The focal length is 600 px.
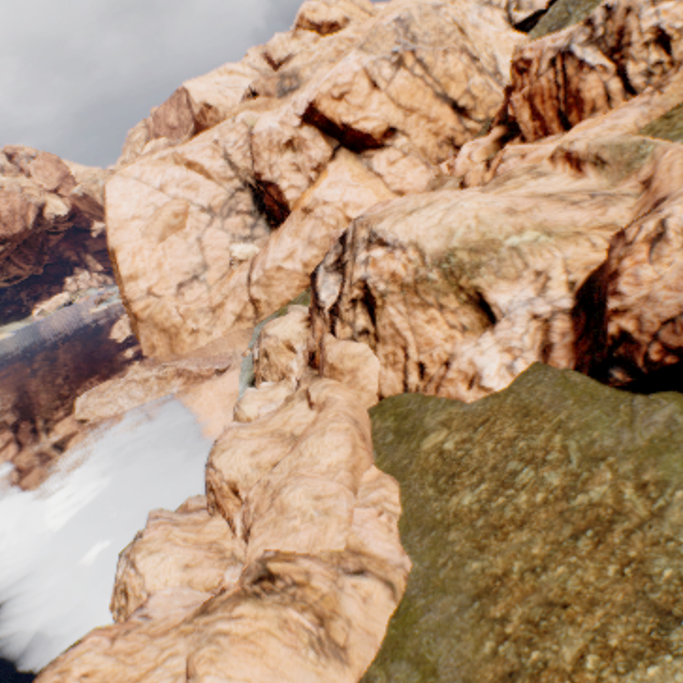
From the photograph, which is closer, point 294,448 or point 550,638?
point 550,638

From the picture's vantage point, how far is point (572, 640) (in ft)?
42.6

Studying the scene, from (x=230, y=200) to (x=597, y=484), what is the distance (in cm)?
5784

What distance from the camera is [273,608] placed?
47.4 feet

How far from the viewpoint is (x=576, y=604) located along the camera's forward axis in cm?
1364

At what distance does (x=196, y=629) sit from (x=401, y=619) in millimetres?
5103

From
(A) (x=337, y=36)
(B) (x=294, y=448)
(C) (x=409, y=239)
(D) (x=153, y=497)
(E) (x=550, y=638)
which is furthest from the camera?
(A) (x=337, y=36)

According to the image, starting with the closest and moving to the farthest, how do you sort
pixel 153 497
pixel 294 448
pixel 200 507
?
pixel 294 448 → pixel 200 507 → pixel 153 497

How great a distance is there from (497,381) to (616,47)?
1265 inches

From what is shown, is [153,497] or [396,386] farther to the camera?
[153,497]

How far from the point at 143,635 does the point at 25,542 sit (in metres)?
18.9

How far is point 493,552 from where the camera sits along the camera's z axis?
631 inches

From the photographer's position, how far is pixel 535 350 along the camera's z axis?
21.9 meters

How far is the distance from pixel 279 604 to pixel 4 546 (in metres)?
23.9

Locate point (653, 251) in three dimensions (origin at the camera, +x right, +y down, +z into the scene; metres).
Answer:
(8.35, -2.55, 17.50)

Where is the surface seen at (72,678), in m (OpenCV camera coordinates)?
(-6.49, 8.00, 14.23)

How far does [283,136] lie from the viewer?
61209 millimetres

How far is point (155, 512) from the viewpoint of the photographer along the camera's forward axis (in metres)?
26.2

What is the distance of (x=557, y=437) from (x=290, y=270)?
39.8 metres

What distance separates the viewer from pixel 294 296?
5515 centimetres

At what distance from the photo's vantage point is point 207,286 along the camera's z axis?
64.9 meters

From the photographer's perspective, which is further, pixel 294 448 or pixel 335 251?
pixel 335 251

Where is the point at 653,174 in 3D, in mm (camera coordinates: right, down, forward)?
(12782, -7106, 26545)
